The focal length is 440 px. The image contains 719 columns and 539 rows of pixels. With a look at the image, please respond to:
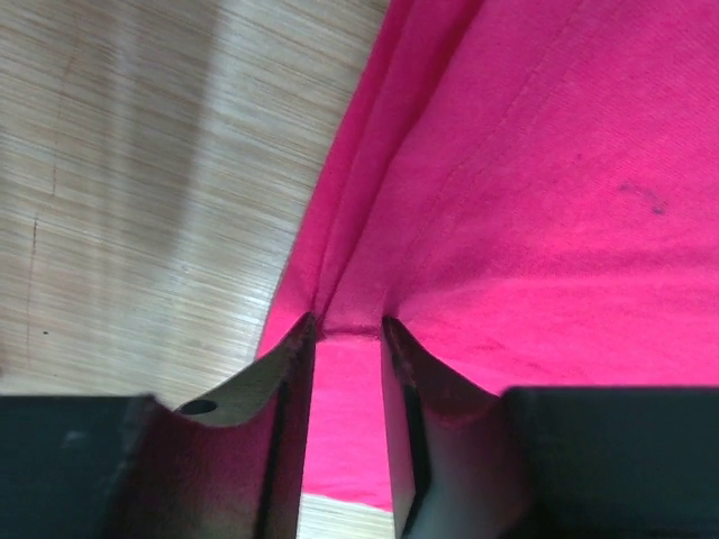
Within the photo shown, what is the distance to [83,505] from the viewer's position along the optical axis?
29 mm

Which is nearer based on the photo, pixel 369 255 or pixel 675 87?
pixel 675 87

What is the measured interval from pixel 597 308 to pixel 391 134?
9.1 centimetres

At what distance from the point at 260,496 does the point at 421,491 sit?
0.024 meters

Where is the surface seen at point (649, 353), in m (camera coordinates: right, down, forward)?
(0.105, 0.030, 0.159)

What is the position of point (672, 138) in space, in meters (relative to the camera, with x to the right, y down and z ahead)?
(0.071, -0.030, 0.099)

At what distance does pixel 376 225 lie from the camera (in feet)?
0.404

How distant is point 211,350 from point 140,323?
0.029m

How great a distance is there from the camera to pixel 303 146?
10.9cm

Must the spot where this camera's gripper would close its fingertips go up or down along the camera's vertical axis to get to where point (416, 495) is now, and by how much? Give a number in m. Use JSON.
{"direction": "down", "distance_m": 0.017}

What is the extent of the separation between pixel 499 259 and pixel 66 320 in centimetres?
16.1

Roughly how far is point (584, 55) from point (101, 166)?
0.120m

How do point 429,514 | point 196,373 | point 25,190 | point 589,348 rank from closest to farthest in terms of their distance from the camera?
point 429,514
point 25,190
point 589,348
point 196,373

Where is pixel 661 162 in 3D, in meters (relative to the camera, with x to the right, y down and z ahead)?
(0.071, -0.026, 0.103)

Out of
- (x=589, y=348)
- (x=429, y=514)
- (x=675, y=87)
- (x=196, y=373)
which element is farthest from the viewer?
(x=196, y=373)

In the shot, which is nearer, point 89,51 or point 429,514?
point 429,514

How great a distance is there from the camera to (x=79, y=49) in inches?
3.78

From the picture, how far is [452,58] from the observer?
0.090m

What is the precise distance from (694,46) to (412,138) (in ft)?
0.189

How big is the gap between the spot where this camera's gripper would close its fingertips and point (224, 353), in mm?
61

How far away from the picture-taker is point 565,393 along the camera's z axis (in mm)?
35

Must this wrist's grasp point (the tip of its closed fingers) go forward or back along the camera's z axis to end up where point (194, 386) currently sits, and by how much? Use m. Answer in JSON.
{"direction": "forward", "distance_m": 0.051}

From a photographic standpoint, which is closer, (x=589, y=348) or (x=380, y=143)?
(x=380, y=143)

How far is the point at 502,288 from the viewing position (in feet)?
0.440

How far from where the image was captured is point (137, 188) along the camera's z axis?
122mm

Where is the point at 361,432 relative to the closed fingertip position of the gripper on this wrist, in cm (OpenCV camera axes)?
(0.4, 6.2, 7.0)

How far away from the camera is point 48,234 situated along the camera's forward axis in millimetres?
137
